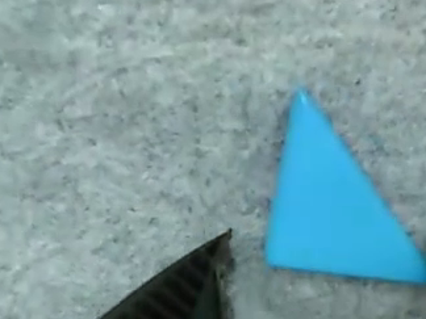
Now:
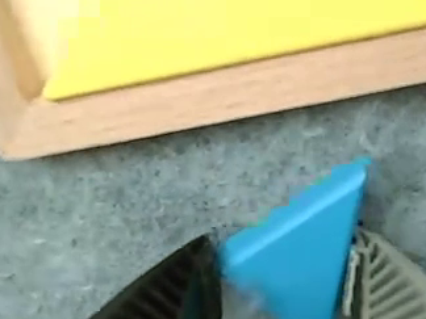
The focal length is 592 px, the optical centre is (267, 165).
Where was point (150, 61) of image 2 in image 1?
out of view
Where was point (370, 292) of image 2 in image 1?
on the gripper
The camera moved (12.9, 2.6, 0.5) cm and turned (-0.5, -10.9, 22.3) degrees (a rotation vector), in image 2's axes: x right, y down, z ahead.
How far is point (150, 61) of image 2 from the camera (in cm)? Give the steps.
In image 1: out of view, so can't triangulate
Depth by eye ~ 10.2 cm
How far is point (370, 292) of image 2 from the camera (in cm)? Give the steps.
In image 1: it moves with the camera, so can't triangulate
Depth by eye ~ 10.5 cm
